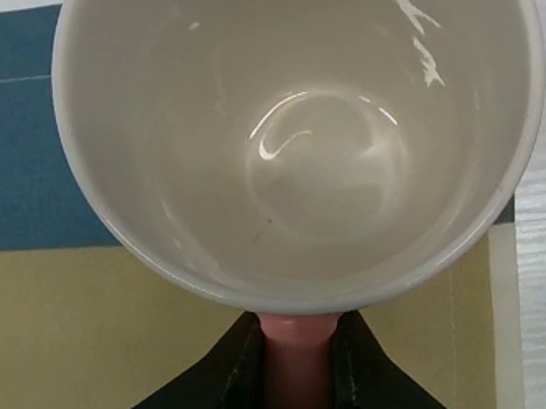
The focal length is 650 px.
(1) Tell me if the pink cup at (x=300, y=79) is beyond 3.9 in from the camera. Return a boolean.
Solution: true
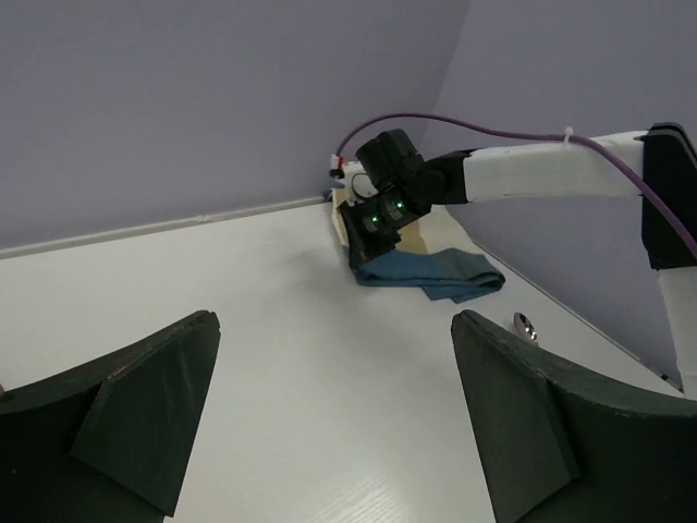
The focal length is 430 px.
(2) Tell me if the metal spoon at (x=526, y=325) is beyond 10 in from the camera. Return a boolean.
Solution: true
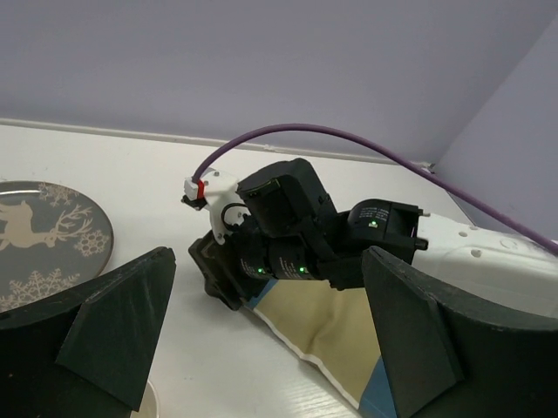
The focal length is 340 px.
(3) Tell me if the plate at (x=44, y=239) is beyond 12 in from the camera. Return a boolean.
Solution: true
